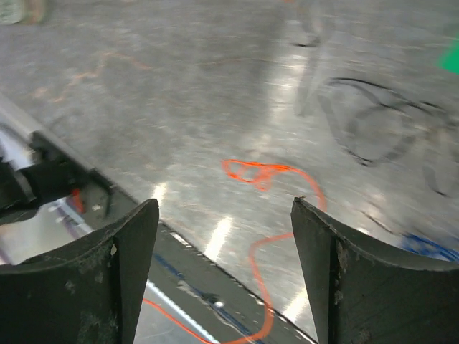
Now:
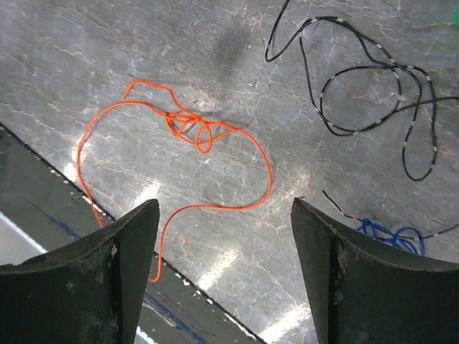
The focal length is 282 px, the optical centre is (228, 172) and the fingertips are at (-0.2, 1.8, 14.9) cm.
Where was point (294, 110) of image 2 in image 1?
[330, 148]
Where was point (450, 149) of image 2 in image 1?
out of view
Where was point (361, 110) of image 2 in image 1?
[386, 141]
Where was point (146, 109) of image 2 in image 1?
[214, 160]
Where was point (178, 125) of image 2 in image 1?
[240, 169]
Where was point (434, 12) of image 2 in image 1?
[431, 59]
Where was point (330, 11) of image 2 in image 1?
[346, 71]
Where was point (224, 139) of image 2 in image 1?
[277, 177]
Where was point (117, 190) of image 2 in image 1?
[197, 226]
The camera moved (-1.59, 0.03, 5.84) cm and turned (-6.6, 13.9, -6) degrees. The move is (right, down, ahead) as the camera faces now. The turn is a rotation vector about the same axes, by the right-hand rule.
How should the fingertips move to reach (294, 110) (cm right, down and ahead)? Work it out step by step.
Match in image 1: (330, 148)
Lens distortion: small
Without the rotation = (330, 148) rotated by (6.6, -13.9, 6) degrees = (262, 124)
Shift in x = 262 − 294 = -32 px
Pixels from centre = 262 − 228 = 34 px
Depth = (focal length × move right − pixels from centre × move ahead) ÷ shift = (282 × (-1.59) − 34 × 5.84) ÷ (-32) = (-448.38 − 198.56) ÷ (-32) = -646.94 ÷ (-32) = 20.2 cm
Right of the camera = (x − centre x) × depth ÷ focal length = (294 − 228) × 20.2 ÷ 282 = 4.7 cm
Down from the camera = (y − centre y) × depth ÷ focal length = (110 − 172) × 20.2 ÷ 282 = -4.4 cm
Offset = (right, down, depth) − fingertips = (4.7, -4.4, 20.2) − (-0.2, 1.8, 14.9) = (4.9, -6.2, 5.3) cm
Is that point where the fingertips would close? no
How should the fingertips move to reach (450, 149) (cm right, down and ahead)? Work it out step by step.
Match in image 1: out of view, so can't triangulate
Depth by eye ≈ 18.1 cm
Right of the camera ≈ 14.5 cm
Down from the camera ≈ -1.5 cm
Offset = (right, down, depth) − fingertips = (14.5, -1.5, 18.1) − (-0.2, 1.8, 14.9) = (14.7, -3.3, 3.2) cm
Is that point where the fingertips would close? no
